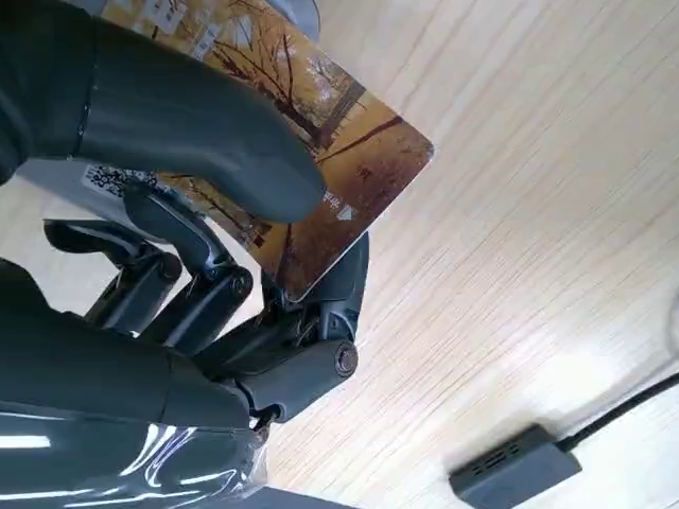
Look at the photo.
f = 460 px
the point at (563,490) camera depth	33.8 cm
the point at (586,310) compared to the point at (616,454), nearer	the point at (586,310)
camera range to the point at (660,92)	17.9 cm
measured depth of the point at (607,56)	16.6 cm
